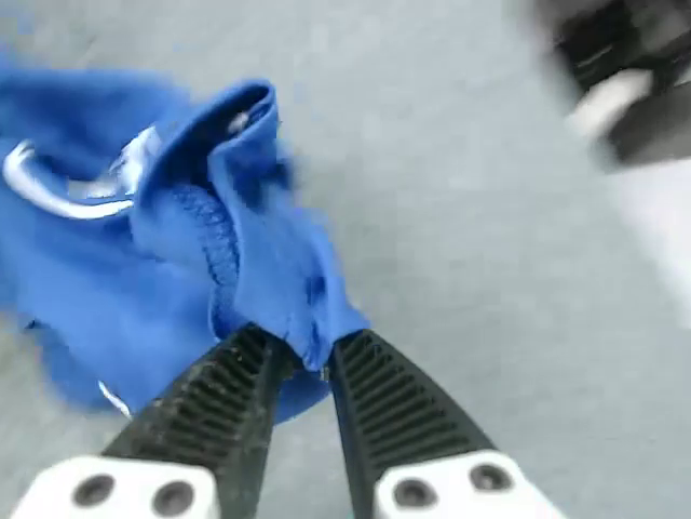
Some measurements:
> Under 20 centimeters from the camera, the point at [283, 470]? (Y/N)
N.
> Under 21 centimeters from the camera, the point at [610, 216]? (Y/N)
N.
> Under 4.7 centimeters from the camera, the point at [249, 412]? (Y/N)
N.
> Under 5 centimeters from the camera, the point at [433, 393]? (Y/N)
N.
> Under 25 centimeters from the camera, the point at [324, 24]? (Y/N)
N.
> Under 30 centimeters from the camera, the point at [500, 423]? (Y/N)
N.
